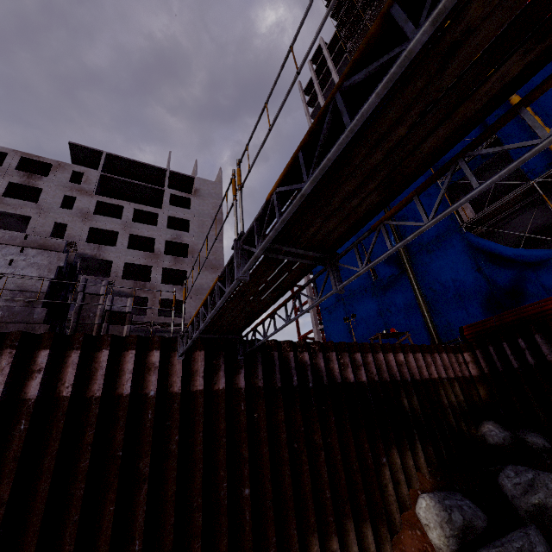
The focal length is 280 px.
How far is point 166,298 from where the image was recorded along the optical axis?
103 ft

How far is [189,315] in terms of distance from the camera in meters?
31.5

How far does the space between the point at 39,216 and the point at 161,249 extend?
12401 millimetres

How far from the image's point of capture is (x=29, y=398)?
492 centimetres

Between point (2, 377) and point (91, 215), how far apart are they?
32.8 meters

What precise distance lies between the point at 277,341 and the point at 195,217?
3414 cm

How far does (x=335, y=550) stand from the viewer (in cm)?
596

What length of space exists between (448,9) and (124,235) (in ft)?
120

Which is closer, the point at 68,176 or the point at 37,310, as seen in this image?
the point at 37,310

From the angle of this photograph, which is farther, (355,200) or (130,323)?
(130,323)

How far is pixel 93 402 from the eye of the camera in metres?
5.30

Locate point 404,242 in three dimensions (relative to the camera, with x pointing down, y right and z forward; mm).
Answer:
(-364, 1402, 3021)

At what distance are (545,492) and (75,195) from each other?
41653 millimetres

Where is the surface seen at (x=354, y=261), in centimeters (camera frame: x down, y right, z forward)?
(-138, 754, 2667)

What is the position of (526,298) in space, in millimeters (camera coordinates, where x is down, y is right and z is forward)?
(1203, 13185, 14523)

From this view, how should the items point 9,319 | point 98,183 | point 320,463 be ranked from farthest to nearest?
point 98,183, point 320,463, point 9,319

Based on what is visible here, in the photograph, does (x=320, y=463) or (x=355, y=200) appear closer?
(x=355, y=200)

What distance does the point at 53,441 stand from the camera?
4.80 metres

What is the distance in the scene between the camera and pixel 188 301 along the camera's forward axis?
3225cm

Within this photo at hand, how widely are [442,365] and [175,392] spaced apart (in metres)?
9.61

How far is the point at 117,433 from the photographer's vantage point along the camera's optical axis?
5254mm

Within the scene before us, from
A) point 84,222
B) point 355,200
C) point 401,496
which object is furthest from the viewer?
point 84,222

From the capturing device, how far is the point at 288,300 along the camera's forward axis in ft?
16.9
